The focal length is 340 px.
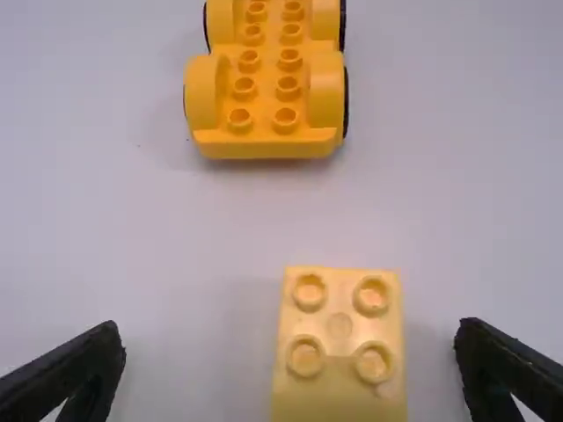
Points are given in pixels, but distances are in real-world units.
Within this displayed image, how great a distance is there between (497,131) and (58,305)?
0.180 m

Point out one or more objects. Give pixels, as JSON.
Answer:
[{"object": "two-by-two-stud brick", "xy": [340, 387]}]

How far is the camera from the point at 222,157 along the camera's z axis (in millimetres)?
128

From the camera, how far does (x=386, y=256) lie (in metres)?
0.118

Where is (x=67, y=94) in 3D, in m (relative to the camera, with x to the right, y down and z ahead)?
(-0.108, -0.059, 0.166)

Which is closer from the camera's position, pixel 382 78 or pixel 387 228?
pixel 387 228

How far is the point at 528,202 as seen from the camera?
12.5 cm

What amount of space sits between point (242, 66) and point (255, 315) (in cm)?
9.3

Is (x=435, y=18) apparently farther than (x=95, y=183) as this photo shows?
Yes

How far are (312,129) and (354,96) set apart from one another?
0.048m

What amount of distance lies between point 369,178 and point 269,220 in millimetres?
42

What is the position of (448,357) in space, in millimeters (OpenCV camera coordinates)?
(48, 43, 102)

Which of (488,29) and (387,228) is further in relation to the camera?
(488,29)

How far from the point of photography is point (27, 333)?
0.367 feet

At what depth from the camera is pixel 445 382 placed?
0.099 m

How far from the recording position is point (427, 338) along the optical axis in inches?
4.13

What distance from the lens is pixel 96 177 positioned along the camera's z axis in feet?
0.462

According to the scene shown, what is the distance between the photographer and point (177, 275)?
119 mm
